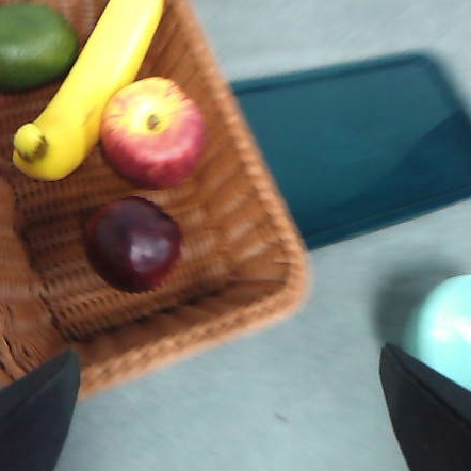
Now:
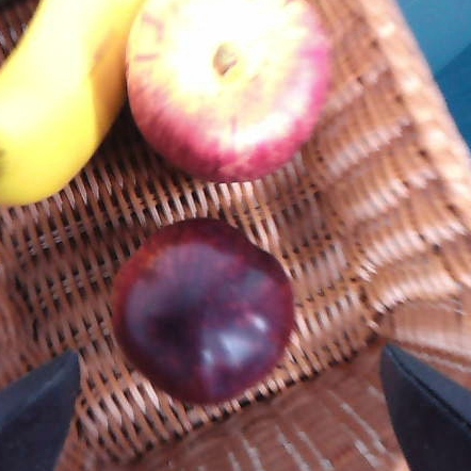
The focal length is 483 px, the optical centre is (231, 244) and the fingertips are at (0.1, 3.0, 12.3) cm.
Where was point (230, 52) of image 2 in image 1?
[155, 118]
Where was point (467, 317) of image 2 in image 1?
[269, 258]
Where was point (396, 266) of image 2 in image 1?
[240, 241]
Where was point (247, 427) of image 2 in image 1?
[155, 320]
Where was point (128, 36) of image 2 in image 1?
[105, 108]
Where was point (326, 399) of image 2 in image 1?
[201, 308]
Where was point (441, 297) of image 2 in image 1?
[259, 253]
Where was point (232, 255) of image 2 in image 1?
[152, 208]
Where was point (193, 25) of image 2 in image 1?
[139, 104]
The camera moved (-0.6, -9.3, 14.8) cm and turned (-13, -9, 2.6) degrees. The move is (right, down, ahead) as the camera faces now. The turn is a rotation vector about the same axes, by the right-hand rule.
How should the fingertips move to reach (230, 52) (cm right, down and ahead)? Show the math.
Same point in image 1: (155, 118)
Lens distortion: small
With the camera's turn undone = (155, 118) rotated by (13, 9, -2.6) degrees = (220, -4)
Disparity in y = -4 − 52 = -56 px
Pixels from centre = -4 − 244 = -248 px
Depth = (focal length × move down − pixels from centre × move ahead) ÷ disparity = (483 × (-9.3) − (-248) × 14.8) ÷ (-56) = (-4491.9 − (-3670.4)) ÷ (-56) = -821.5 ÷ (-56) = 14.7 cm
Right of the camera = (x − centre x) × depth ÷ focal length = (230 − 231) × 14.7 ÷ 483 = 0.0 cm
Down from the camera = (y − centre y) × depth ÷ focal length = (52 − 244) × 14.7 ÷ 483 = -5.8 cm
From the fingertips = (right, down, depth) − fingertips = (0.0, -5.8, 14.7) − (0.1, 3.0, 12.3) = (-0.1, -8.8, 2.4) cm
Between the fingers? no
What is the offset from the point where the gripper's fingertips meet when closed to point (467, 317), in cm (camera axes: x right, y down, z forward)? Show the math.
Same point in image 1: (269, 258)
Lens distortion: small
With the camera's turn undone = (269, 258) rotated by (13, 9, -2.6) degrees = (347, 142)
Disparity in y = 142 − 317 = -175 px
Pixels from centre = 142 − 244 = -102 px
Depth = (focal length × move down − pixels from centre × move ahead) ÷ disparity = (483 × (-9.3) − (-102) × 14.8) ÷ (-175) = (-4491.9 − (-1509.6)) ÷ (-175) = -2982.3 ÷ (-175) = 17.0 cm
Right of the camera = (x − centre x) × depth ÷ focal length = (467 − 231) × 17.0 ÷ 483 = 8.3 cm
Down from the camera = (y − centre y) × depth ÷ focal length = (317 − 244) × 17.0 ÷ 483 = 2.6 cm
From the fingertips = (right, down, depth) − fingertips = (8.3, 2.6, 17.0) − (0.1, 3.0, 12.3) = (8.2, -0.4, 4.7) cm
Between the fingers? no
